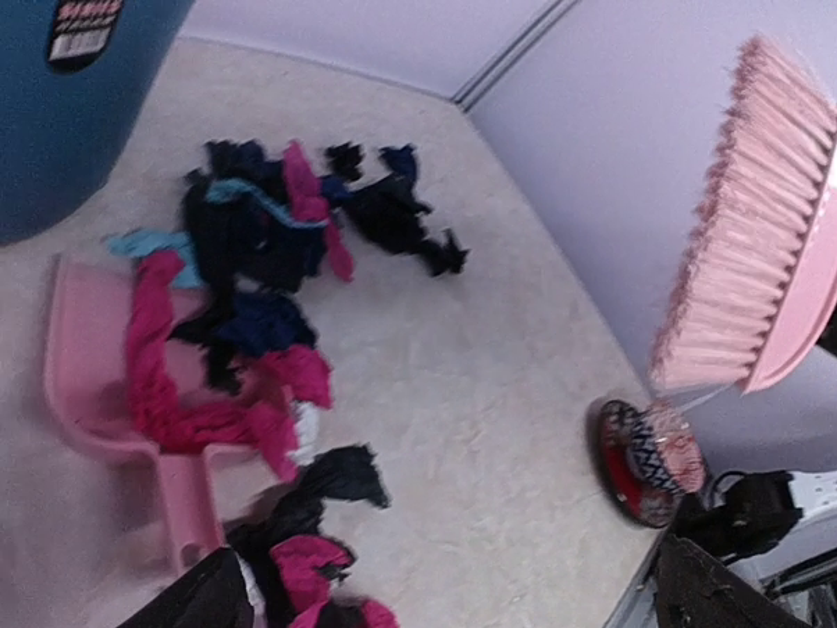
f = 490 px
Is the pale pink dustpan positioned less than 16 cm from the arm's fingertips? -> No
